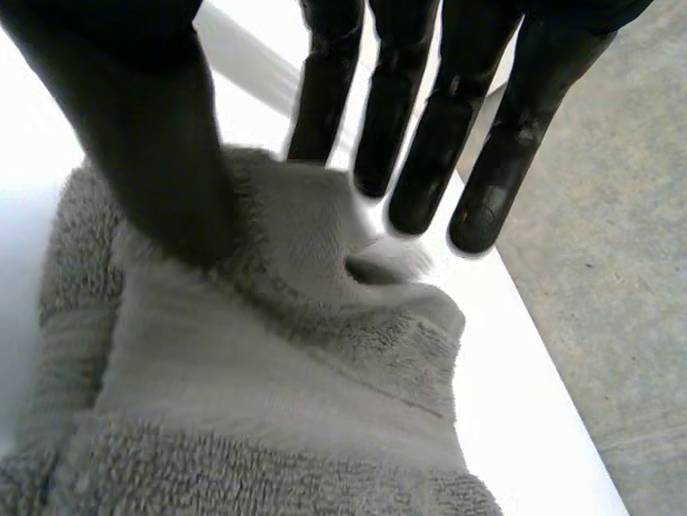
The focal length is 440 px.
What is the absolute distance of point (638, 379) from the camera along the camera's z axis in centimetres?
52.7

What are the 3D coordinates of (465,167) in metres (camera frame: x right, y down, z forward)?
(0.216, -0.161, 0.779)

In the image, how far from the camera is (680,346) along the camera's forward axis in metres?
0.510

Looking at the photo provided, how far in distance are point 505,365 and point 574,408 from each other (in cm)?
19.4

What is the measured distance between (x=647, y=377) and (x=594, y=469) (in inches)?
5.12

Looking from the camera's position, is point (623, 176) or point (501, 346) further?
point (623, 176)

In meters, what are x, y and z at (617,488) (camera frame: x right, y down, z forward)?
(0.316, 0.266, 0.509)

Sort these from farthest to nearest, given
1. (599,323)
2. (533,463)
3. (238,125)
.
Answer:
1. (599,323)
2. (533,463)
3. (238,125)

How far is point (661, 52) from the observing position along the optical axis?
617mm

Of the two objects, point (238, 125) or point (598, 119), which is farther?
point (598, 119)

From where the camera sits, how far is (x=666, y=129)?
0.584m

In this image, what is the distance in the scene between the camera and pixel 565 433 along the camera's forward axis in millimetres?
470

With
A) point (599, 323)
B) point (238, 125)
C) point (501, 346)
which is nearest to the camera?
point (238, 125)

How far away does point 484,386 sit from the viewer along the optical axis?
1.208 feet

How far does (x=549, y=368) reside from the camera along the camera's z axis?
559 millimetres

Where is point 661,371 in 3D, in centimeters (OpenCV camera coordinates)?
(37.2, 13.3, 51.5)

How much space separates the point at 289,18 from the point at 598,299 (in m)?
0.521

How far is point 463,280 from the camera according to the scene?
468mm

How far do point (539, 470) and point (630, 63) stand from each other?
1.955 ft

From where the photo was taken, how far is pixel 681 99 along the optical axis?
1.910 ft

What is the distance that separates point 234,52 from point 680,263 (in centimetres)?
55.7

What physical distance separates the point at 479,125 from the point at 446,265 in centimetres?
43.3

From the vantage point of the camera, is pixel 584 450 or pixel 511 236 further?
pixel 511 236
